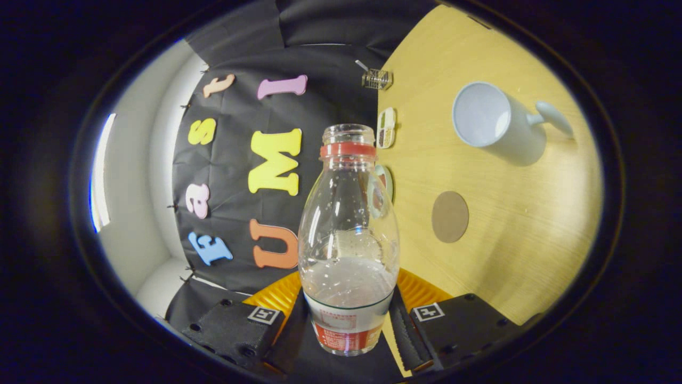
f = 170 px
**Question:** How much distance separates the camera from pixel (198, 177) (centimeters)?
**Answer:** I'd estimate 76.2 cm.

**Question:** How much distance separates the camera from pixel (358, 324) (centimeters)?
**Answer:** I'd estimate 8.0 cm.

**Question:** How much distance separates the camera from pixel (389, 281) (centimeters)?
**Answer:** I'd estimate 8.6 cm.

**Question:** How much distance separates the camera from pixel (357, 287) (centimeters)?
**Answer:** I'd estimate 8.1 cm.

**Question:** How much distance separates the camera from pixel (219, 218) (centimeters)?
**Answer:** I'd estimate 80.7 cm.

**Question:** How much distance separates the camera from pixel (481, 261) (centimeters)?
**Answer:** I'd estimate 17.7 cm.

